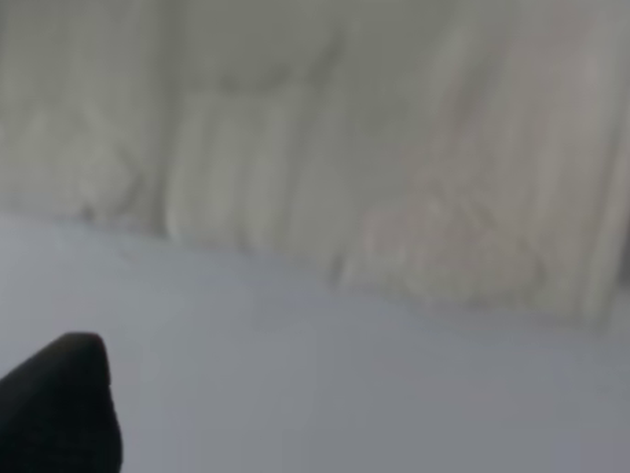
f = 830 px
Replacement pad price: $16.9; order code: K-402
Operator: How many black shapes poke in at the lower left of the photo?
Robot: There is one black shape there.
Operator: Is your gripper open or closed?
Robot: I can't tell from this photo, because not enough of the gripper is in view.
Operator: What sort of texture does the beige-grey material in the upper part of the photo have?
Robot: It looks wrinkled, with soft streaks or folds running mostly up and down.
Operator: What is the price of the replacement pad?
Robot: $16.9
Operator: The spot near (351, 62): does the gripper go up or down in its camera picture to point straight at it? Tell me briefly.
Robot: Looks like up.
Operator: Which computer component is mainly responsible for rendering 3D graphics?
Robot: The graphics card (GPU)
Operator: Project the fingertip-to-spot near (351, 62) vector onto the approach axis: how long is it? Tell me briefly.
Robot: Around 3 inches forward.
